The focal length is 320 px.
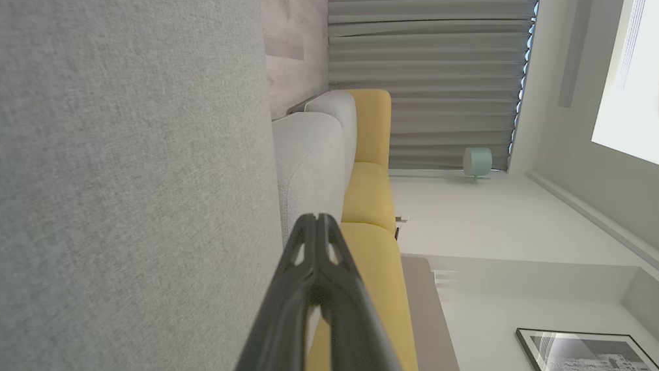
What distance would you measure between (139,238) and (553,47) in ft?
13.328

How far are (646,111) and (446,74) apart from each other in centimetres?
166.5

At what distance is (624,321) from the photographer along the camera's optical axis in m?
1.828

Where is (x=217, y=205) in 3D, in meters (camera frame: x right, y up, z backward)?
(-0.084, -0.015, -0.236)

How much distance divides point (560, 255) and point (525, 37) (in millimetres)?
2333

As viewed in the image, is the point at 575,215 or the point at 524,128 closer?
the point at 575,215

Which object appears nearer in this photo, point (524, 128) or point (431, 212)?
point (431, 212)

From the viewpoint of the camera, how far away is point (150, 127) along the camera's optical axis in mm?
164

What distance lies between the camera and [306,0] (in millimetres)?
2243

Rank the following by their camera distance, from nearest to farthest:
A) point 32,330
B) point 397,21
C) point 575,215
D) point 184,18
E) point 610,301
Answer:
1. point 32,330
2. point 184,18
3. point 610,301
4. point 575,215
5. point 397,21

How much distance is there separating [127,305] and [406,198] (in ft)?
9.513

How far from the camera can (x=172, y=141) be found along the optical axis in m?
0.183

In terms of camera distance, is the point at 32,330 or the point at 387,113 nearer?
the point at 32,330

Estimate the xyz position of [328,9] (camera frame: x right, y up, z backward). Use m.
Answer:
(-0.010, 1.810, -3.329)

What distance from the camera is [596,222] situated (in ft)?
7.950

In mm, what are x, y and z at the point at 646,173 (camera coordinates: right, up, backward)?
(2137, 84, -2164)

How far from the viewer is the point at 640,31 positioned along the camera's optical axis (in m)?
2.384

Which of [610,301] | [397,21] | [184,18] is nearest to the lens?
[184,18]

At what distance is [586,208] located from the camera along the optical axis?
259.2 cm

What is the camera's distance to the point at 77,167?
4.83 inches

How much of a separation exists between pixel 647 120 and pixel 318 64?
8.144ft

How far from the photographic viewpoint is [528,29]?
3.231m

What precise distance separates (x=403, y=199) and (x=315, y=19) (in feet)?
5.597
